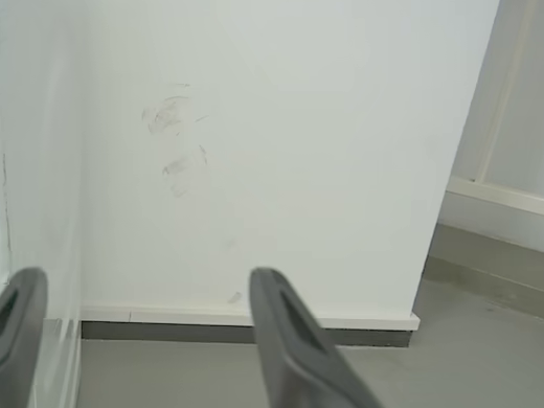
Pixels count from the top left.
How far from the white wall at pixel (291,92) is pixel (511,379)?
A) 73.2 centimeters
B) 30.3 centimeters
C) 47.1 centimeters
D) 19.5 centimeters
A
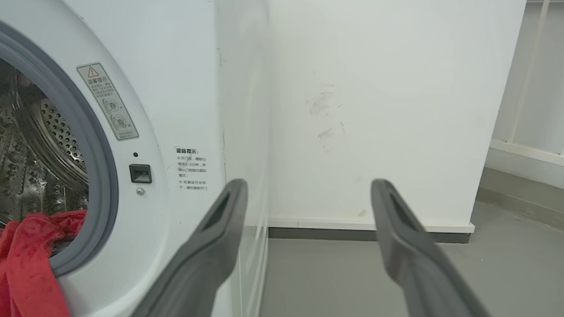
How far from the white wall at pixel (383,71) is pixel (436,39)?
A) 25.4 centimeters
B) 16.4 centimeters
B
